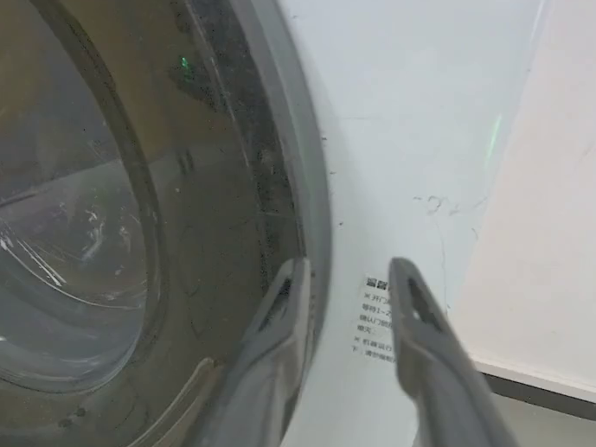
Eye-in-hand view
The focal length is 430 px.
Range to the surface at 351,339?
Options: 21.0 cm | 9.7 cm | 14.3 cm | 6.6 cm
21.0 cm

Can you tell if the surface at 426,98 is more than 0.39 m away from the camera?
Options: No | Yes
No

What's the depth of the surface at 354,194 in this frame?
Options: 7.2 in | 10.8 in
7.2 in

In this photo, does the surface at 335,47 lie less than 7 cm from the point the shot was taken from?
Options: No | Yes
No

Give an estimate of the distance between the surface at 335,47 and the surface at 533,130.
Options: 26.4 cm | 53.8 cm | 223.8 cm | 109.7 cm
53.8 cm

